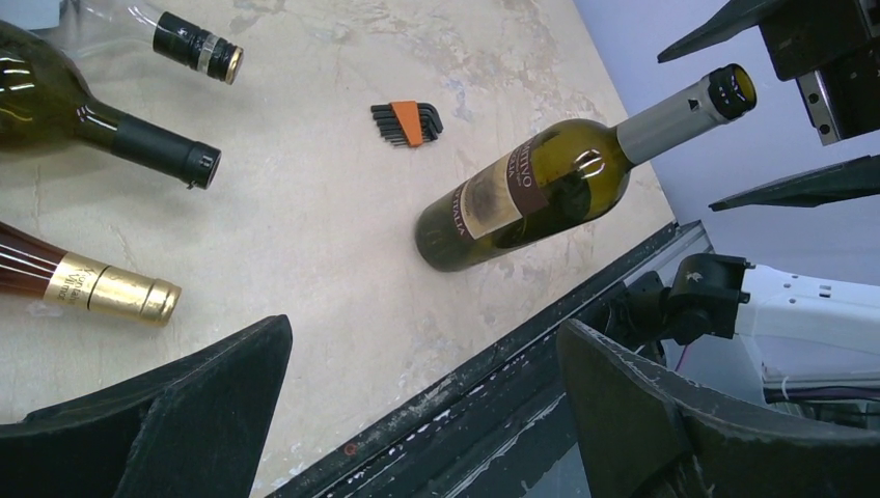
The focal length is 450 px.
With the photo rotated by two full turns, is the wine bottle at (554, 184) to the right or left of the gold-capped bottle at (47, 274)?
right
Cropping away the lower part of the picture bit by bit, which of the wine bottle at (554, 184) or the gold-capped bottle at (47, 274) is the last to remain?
the wine bottle
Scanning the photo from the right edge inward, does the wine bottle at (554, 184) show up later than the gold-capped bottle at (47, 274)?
no
